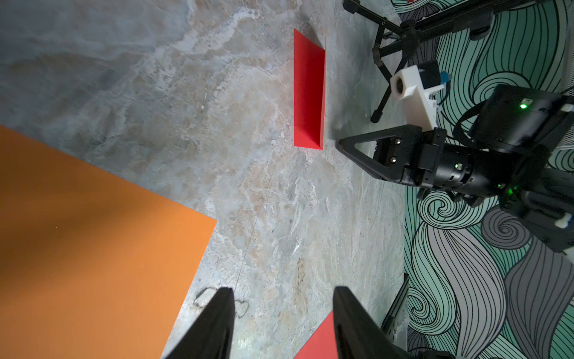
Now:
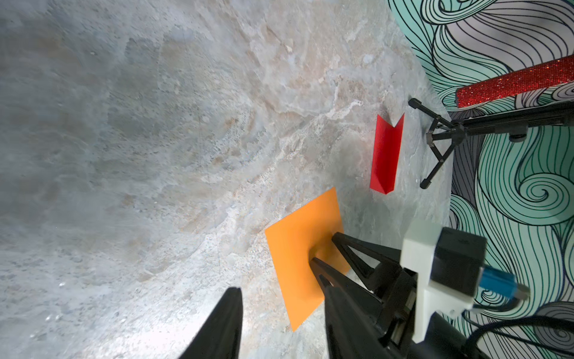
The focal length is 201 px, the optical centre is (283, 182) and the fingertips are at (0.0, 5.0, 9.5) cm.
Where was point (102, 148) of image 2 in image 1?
out of view
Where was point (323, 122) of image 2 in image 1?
[173, 63]
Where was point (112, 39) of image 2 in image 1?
out of view
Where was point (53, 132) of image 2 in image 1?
out of view
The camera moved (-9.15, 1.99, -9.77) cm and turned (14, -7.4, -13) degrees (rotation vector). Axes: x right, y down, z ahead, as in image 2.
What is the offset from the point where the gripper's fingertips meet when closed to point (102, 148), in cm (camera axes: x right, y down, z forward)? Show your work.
In image 1: out of view, so can't triangulate
Depth ~ 12.7 cm
Right of the camera ~ -11.5 cm
Down from the camera ~ -2.0 cm
From the fingertips = (right, down, depth) - fingertips = (-11.5, -2.0, 12.7) - (0.0, 5.0, 9.5) = (-11.5, -7.0, 3.2) cm
If I closed now, would that point be between the fingertips? no
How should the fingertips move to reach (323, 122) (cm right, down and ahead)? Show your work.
In image 1: (173, 63)
Lens distortion: small
With the camera's turn undone = (173, 63) rotated by (-14, 7.4, 13) degrees = (234, 111)
Shift in x = 234 - 323 = -89 px
Pixels from centre = 234 - 283 = -49 px
Depth = (focal length * move right - pixels from centre * move ahead) / shift = (201 * (-9.15) - (-49) * (-9.77)) / (-89) = (-1839.15 - 478.73) / (-89) = -2317.88 / (-89) = 26.0 cm
Right of the camera ~ 5.2 cm
Down from the camera ~ -7.4 cm
From the fingertips = (right, down, depth) - fingertips = (5.2, -7.4, 26.0) - (0.0, 5.0, 9.5) = (5.2, -12.4, 16.5) cm
If I closed now, would that point be between the fingertips? no
